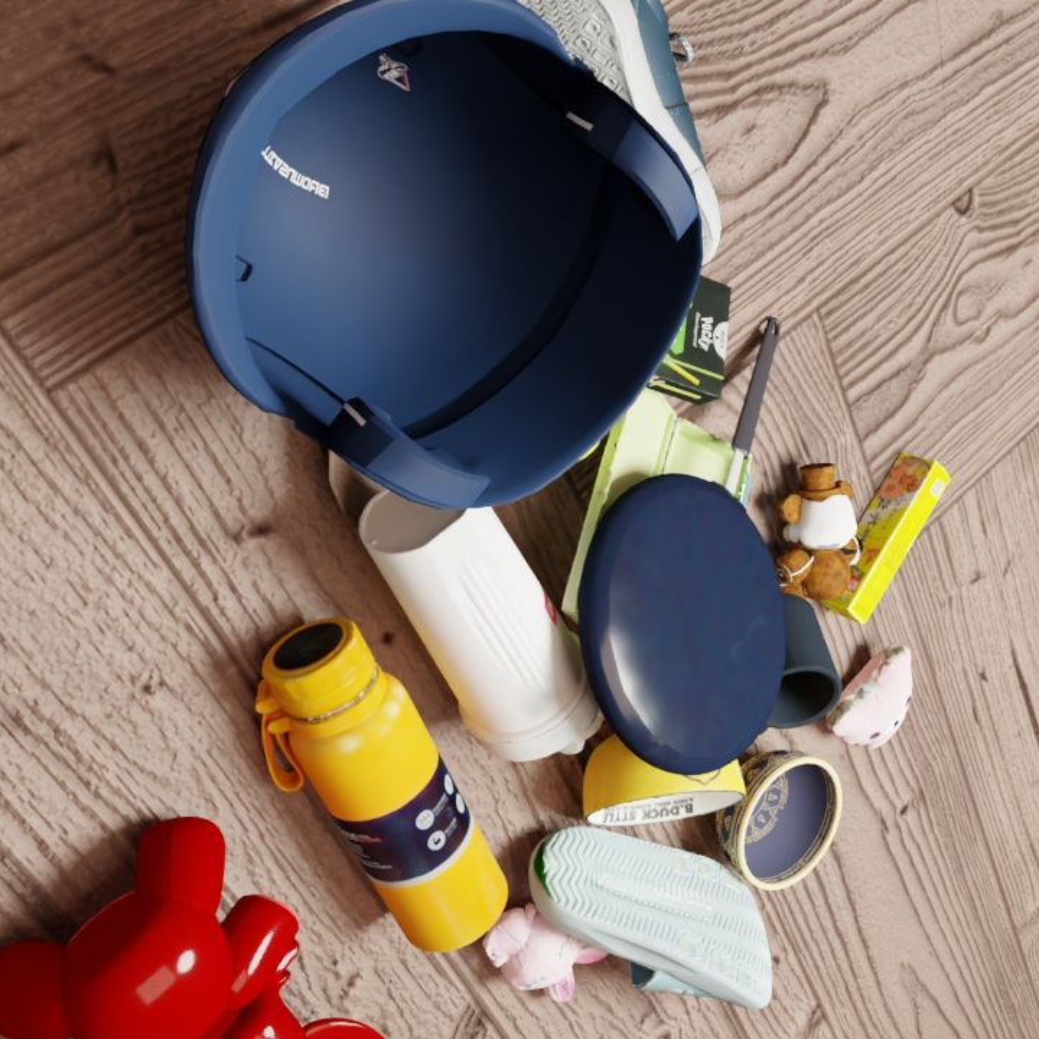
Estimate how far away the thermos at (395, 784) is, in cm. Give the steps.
Edge pixels: (285, 632), (454, 949)
True size parallel to the image plane ≈ 22.5 cm
Size in the image = √((454 - 285)² + (949 - 632)²) = 359 px
Focal length ≈ 1320 px
Distance from the camera = focal length · true size / size in the image = 1320 · 22.5 / 359 = 82.7 cm
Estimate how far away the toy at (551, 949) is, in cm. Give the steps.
Edge pixels: (485, 935), (573, 992)
True size parallel to the image plane ≈ 7.7 cm
Size in the image = √((573 - 485)² + (992 - 935)²) = 105 px
Distance from the camera = focal length · true size / size in the image = 1320 · 7.7 / 105 = 96.8 cm
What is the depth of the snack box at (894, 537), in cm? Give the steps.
Edge pixels: (930, 459), (838, 614)
True size parallel to the image plane ≈ 15.0 cm
Size in the image = √((930 - 838)² + (614 - 459)²) = 180 px
Distance from the camera = focal length · true size / size in the image = 1320 · 15.0 / 180 = 110.0 cm
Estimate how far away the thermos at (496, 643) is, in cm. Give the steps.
Edge pixels: (388, 490), (539, 760)
True size parallel to the image plane ≈ 19.1 cm
Size in the image = √((539 - 388)² + (760 - 490)²) = 309 px
Distance from the camera = focal length · true size / size in the image = 1320 · 19.1 / 309 = 81.6 cm
